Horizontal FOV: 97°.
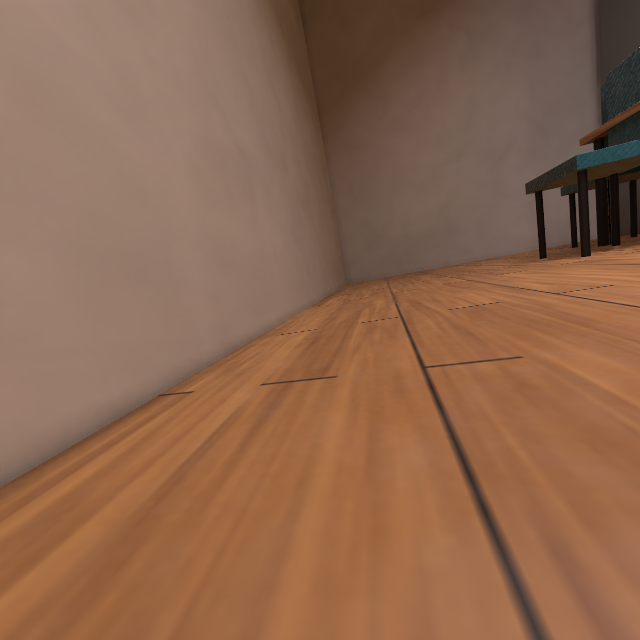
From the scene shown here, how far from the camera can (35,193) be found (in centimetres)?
37.9

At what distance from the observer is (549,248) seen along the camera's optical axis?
114.77 inches

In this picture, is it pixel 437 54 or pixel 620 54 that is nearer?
pixel 620 54

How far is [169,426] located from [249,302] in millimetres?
587

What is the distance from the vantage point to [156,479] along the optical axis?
0.870 feet

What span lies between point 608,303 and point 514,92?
3.635 m

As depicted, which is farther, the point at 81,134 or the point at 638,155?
the point at 638,155

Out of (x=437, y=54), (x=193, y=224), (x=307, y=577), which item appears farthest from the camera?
(x=437, y=54)

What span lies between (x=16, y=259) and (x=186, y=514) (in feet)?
1.243

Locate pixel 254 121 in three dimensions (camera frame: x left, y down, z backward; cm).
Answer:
(28.7, -87.0, -123.0)

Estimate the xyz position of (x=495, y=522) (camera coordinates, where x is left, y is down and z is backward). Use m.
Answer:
(-0.101, 0.117, -0.162)

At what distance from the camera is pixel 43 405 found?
352 millimetres

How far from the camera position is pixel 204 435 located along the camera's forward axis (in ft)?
1.093

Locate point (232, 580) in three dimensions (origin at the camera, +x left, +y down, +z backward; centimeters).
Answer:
(4.9, 14.7, -15.8)

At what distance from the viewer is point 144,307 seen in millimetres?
522

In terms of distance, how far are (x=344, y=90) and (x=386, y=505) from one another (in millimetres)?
4131

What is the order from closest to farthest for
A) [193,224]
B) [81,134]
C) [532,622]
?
[532,622], [81,134], [193,224]

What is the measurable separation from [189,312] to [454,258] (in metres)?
3.368

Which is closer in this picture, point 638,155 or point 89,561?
point 89,561

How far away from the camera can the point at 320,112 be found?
3.334 m

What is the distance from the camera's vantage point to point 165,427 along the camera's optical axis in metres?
0.376

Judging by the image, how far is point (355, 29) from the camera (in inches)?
122.32

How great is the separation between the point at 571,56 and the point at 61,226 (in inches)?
175.88
